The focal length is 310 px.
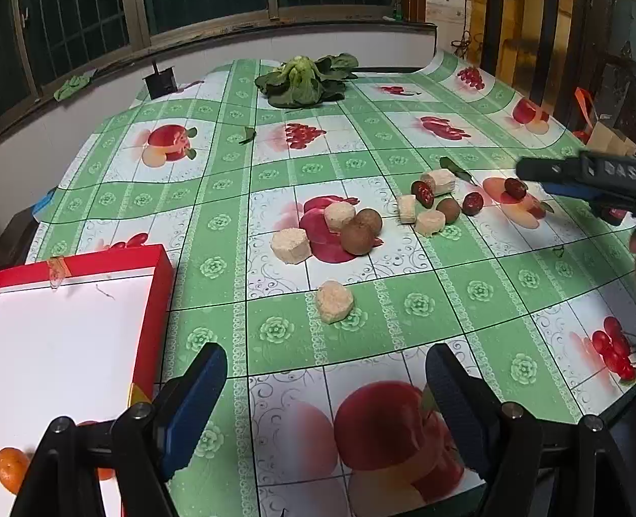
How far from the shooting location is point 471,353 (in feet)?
0.576

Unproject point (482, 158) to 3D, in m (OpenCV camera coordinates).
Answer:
(0.210, -0.130, 0.347)

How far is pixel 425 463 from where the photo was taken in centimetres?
13.2

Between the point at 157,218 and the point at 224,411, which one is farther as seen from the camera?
the point at 157,218

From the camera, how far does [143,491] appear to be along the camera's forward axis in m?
0.044

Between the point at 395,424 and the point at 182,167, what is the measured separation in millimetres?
364

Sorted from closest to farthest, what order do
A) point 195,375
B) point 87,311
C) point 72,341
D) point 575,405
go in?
point 195,375, point 575,405, point 72,341, point 87,311

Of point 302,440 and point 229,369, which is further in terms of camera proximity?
point 229,369

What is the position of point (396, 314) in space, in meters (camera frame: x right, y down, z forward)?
(0.052, 0.037, 0.200)

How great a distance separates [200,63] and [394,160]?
1191 mm

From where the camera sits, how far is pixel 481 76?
0.504 m

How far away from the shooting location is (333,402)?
0.533 feet

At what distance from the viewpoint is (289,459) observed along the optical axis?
14.0 cm

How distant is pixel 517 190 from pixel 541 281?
0.119 metres

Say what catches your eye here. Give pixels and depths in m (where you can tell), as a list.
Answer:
- small dark pot (160, 83): 0.469 m
- green checked tablecloth (481, 275): 0.218 m
- white floor (51, 326)
- orange (9, 467)

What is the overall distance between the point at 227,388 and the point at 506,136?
50.1 cm

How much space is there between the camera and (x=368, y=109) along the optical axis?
0.465 m

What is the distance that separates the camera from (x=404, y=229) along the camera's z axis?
0.848 ft
